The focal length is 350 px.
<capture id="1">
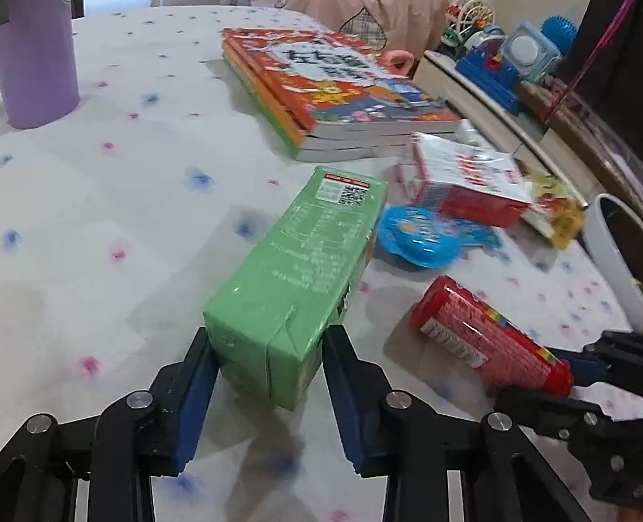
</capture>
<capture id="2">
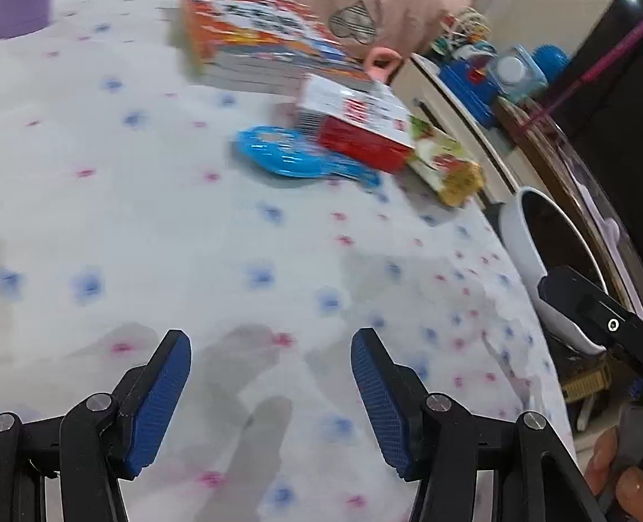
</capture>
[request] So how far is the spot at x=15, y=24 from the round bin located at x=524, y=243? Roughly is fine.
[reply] 19in.
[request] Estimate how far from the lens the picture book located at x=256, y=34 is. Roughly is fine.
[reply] 10in.
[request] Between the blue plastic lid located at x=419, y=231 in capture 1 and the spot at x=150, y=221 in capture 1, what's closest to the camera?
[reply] The spot at x=150, y=221 in capture 1.
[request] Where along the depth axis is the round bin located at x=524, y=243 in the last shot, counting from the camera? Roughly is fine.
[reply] 11in.
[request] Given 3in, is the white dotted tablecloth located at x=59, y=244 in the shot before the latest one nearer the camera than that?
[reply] Nope.
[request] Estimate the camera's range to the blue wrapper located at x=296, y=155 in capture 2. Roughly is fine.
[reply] 8in.
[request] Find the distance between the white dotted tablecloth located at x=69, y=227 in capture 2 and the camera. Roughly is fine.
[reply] 5in.
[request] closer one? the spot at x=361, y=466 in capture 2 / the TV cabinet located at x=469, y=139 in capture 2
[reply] The spot at x=361, y=466 in capture 2.
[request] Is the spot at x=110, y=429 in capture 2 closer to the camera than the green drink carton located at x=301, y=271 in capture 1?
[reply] Yep.
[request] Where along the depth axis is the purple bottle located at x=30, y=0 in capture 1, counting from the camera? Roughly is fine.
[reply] 4in.
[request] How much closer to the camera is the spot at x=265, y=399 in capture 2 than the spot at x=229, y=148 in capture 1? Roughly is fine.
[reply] 3in.
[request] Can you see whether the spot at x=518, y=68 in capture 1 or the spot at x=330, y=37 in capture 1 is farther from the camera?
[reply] The spot at x=518, y=68 in capture 1.
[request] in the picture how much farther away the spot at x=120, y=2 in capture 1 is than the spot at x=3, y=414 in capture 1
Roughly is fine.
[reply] 73in.
